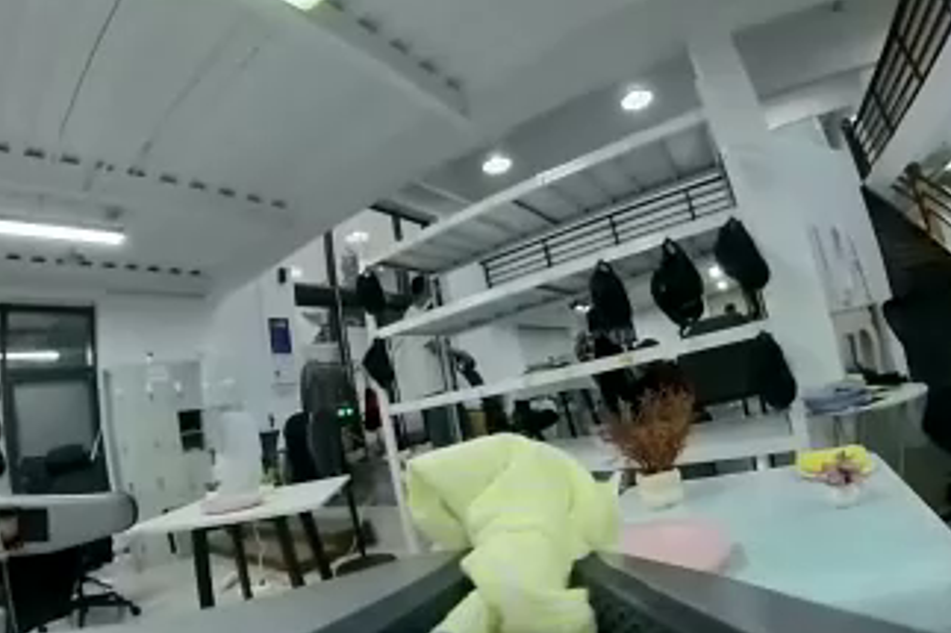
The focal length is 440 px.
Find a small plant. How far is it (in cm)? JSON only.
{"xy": [652, 437], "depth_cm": 92.2}
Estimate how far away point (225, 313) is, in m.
4.471
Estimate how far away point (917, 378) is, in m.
1.473
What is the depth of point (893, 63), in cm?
386.0
